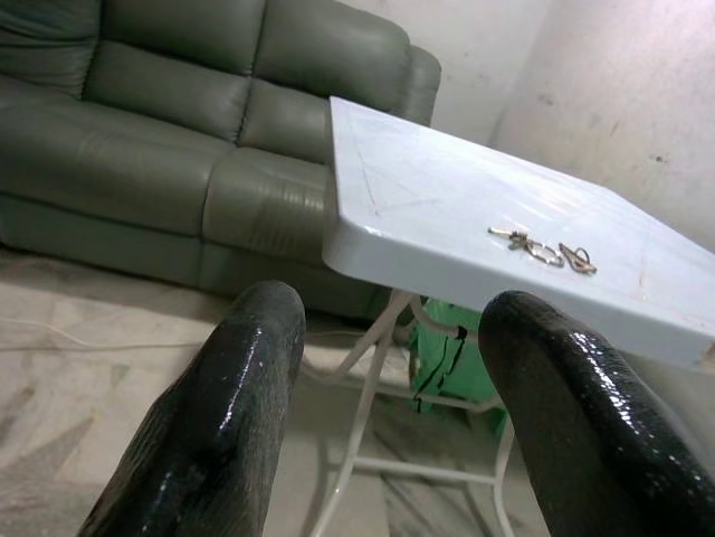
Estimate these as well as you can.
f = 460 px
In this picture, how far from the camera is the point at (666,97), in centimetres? The point at (666,97) sits about 112.3 centimetres away.
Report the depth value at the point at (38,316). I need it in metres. The camera is 1.045 metres from the point at (38,316).
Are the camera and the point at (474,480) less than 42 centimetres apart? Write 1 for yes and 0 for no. 0
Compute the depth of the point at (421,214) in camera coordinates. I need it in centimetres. It's about 44.8 centimetres away.
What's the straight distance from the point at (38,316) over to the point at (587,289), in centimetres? About 116.0 centimetres, straight-line.
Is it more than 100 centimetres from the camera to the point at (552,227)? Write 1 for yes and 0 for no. 0
